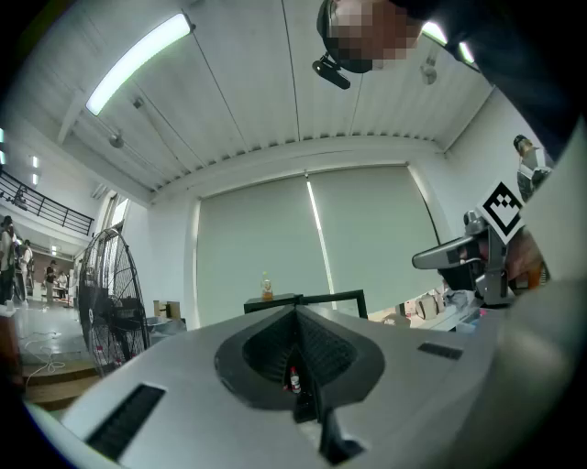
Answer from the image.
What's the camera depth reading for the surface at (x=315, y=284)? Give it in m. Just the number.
1.46
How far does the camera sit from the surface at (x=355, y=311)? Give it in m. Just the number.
0.66
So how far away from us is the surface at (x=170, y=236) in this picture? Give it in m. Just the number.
1.65
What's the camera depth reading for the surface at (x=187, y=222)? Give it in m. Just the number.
1.70
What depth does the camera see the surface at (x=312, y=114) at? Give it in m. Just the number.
1.29
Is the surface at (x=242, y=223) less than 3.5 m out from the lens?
Yes
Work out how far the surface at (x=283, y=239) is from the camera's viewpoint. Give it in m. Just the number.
1.64
